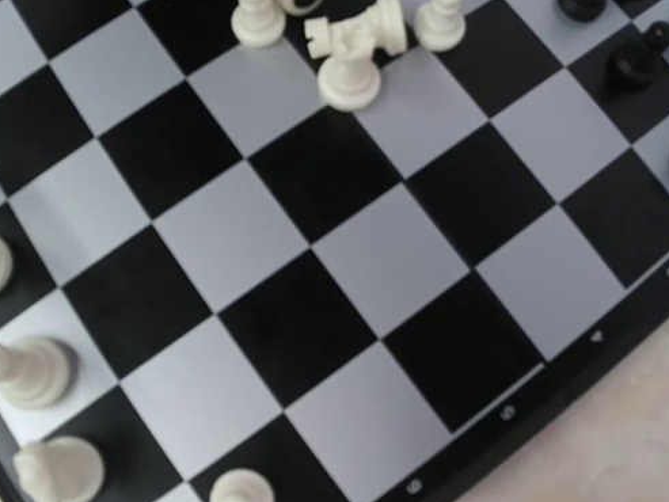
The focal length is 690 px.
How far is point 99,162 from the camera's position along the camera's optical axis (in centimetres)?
19.3

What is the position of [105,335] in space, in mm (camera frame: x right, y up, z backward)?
(-62, -23, -182)

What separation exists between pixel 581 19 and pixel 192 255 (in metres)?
0.14

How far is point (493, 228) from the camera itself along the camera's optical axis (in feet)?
0.63

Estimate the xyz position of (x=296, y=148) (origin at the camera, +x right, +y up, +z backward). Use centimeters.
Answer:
(-1.1, 2.9, -19.5)

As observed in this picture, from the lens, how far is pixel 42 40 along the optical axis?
202 mm

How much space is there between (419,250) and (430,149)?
1.17 inches

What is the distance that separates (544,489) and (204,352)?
0.10 meters

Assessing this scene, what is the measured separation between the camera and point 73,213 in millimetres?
189

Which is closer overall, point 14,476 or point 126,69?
point 14,476

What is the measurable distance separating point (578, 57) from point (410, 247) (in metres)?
0.08

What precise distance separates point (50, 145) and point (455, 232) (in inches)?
4.71

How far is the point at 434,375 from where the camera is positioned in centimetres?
18.1

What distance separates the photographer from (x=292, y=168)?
193mm

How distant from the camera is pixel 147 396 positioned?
0.586 feet

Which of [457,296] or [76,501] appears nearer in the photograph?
[76,501]

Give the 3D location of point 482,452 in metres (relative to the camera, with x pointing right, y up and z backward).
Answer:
(0.039, -0.053, -0.177)

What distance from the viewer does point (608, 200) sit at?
0.19 meters

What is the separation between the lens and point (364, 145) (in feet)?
0.64

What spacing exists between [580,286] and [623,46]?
0.250 ft

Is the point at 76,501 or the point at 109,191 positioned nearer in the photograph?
the point at 76,501
